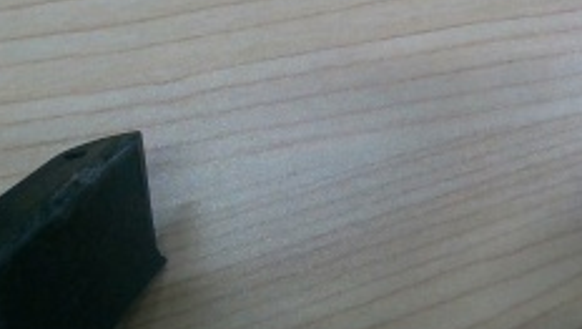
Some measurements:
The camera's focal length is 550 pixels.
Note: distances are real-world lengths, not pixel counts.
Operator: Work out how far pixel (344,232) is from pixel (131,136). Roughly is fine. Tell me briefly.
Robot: Straight line: 0.04 metres.
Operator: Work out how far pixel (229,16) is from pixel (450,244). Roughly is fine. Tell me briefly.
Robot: Straight line: 0.07 metres.
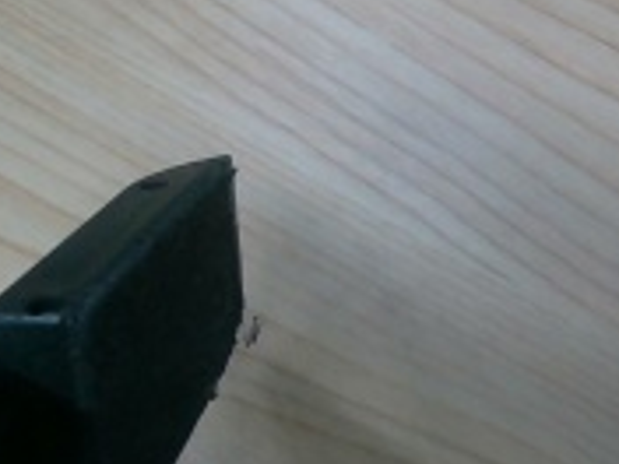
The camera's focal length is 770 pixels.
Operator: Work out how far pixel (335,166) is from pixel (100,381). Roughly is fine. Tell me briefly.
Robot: Straight line: 0.06 metres.
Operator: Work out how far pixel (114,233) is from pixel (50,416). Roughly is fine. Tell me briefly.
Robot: Straight line: 0.02 metres.
